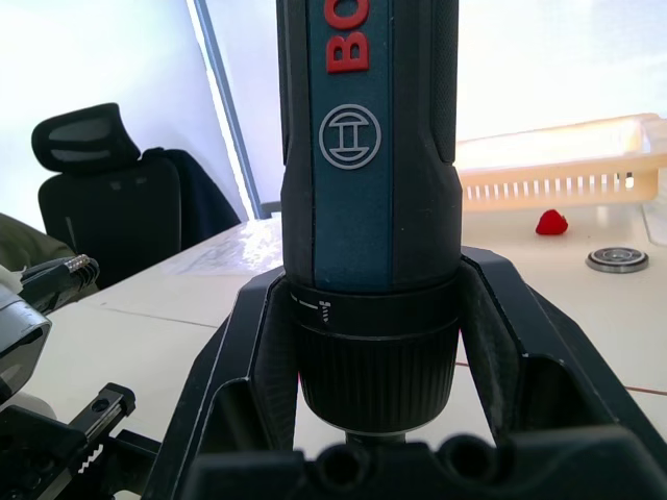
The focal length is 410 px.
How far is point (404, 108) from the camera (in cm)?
7.1
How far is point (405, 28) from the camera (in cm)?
6.9
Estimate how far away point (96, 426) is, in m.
0.143
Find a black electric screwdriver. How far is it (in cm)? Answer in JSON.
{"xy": [371, 197], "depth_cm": 7.4}
